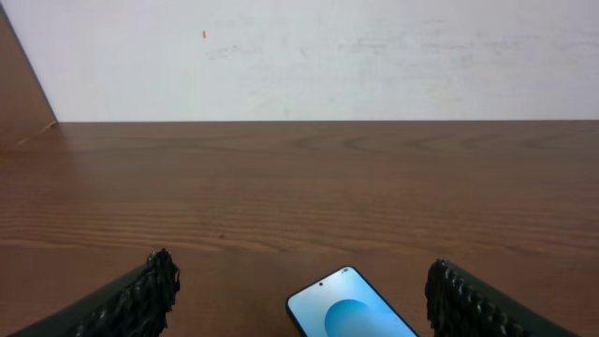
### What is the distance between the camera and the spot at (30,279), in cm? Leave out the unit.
29.5

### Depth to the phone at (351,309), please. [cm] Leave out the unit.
25.2

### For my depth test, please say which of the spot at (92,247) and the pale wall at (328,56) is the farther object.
pale wall at (328,56)

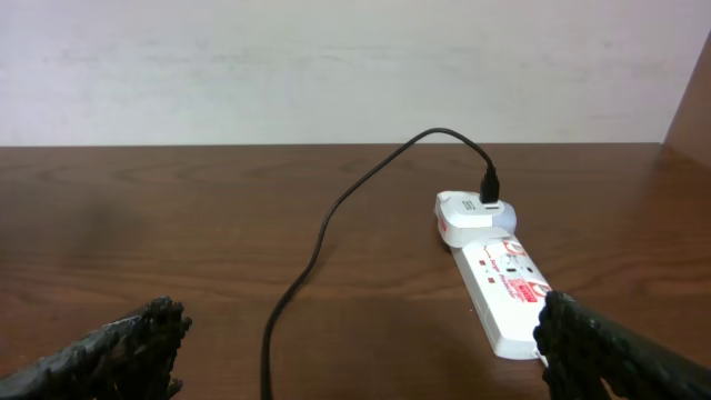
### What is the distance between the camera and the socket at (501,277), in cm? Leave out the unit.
30.8

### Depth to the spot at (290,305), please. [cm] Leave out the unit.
31.3

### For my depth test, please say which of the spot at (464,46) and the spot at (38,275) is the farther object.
spot at (464,46)

